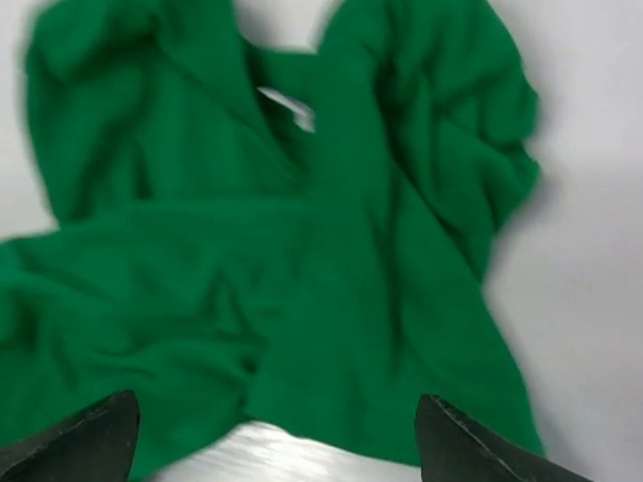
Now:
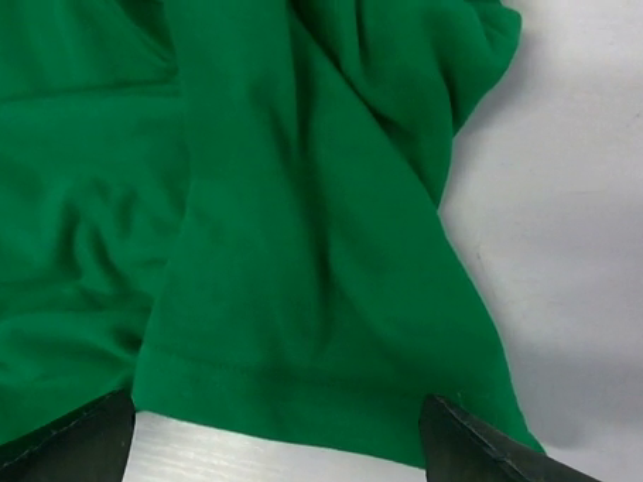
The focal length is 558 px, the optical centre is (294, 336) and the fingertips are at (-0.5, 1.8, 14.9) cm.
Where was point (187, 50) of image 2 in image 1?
[320, 173]
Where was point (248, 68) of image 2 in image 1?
[360, 186]
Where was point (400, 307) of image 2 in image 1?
[452, 355]
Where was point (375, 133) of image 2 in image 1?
[438, 231]
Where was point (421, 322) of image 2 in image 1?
[468, 368]
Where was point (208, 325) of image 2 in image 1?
[309, 359]
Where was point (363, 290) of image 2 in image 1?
[425, 341]
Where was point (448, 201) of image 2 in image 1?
[489, 283]
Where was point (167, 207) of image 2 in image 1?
[288, 274]
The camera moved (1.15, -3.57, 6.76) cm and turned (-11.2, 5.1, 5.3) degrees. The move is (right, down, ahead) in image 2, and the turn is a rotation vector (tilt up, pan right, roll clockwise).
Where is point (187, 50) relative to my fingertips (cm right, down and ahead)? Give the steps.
In image 1: (320, 173)
Lens distortion: small
With the camera's turn undone = (320, 173) rotated by (11.2, -5.1, -5.3) degrees = (249, 46)
Parallax in x = 249 - 187 = 62 px
Pixels from centre = 249 - 294 = -45 px
Depth = (focal length * move right - pixels from centre * move ahead) / parallax = (558 * 1.15 - (-45) * 6.76) / 62 = (641.7 - (-304.2)) / 62 = 945.9 / 62 = 15.3 cm
Right of the camera = (x - centre x) * depth / focal length = (187 - 294) * 15.3 / 558 = -2.9 cm
Down from the camera = (y - centre y) * depth / focal length = (50 - 336) * 15.3 / 558 = -7.8 cm
Offset = (right, down, depth) - fingertips = (-2.9, -7.8, 15.3) - (-0.5, 1.8, 14.9) = (-2.4, -9.6, 0.4) cm
Would closing now pinch that exact spot? no
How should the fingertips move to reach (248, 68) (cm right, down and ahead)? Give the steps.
In image 1: (360, 186)
Lens distortion: small
With the camera's turn undone = (360, 186) rotated by (11.2, -5.1, -5.3) degrees = (293, 59)
Parallax in x = 293 - 248 = 45 px
Pixels from centre = 293 - 294 = -1 px
Depth = (focal length * move right - pixels from centre * move ahead) / parallax = (558 * 1.15 - (-1) * 6.76) / 45 = (641.7 - (-6.76)) / 45 = 648.46 / 45 = 14.4 cm
Right of the camera = (x - centre x) * depth / focal length = (248 - 294) * 14.4 / 558 = -1.2 cm
Down from the camera = (y - centre y) * depth / focal length = (68 - 336) * 14.4 / 558 = -6.9 cm
Offset = (right, down, depth) - fingertips = (-1.2, -6.9, 14.4) - (-0.5, 1.8, 14.9) = (-0.7, -8.7, -0.5) cm
Would closing now pinch that exact spot? no
